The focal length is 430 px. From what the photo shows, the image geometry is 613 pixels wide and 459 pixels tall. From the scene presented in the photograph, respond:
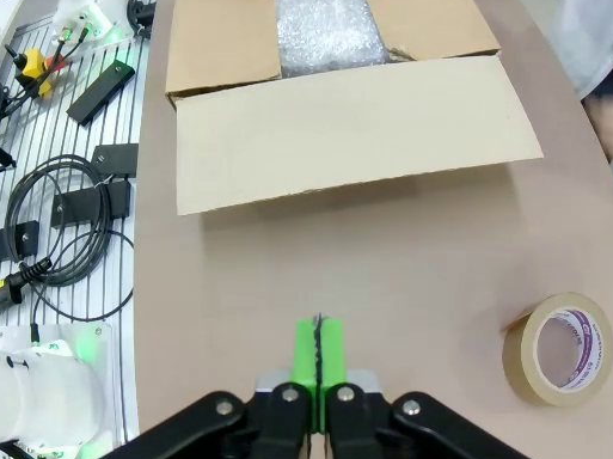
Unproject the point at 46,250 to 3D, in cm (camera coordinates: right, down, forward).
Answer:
(-44.2, 3.7, 63.2)

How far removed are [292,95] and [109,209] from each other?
398 millimetres

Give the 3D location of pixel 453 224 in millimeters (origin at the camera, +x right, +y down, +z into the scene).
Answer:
(158, -6, 441)

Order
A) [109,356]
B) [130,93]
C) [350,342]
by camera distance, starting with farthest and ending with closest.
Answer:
[130,93] → [109,356] → [350,342]

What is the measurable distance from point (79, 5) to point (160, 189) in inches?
22.37

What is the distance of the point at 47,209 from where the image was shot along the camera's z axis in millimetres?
660

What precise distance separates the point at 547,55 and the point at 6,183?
977 mm

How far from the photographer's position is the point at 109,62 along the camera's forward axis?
77.8 cm

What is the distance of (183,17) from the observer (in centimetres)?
45.2

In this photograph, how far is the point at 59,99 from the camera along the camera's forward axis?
2.493 ft

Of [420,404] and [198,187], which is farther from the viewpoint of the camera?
[198,187]

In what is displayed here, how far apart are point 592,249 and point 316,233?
12.63 inches

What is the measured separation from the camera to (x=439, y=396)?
38.0 cm

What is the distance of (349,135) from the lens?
375 mm

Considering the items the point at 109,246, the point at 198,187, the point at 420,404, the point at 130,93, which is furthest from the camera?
the point at 130,93

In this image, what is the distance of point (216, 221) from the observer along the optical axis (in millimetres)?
465

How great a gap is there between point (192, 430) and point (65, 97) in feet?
2.896

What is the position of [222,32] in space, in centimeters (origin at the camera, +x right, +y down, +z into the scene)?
(-9.2, -21.9, 43.5)

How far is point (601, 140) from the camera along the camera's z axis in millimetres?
464

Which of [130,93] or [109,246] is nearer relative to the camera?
[109,246]

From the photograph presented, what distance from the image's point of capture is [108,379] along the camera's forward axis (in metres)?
0.545

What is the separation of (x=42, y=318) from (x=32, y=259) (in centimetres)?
10.9
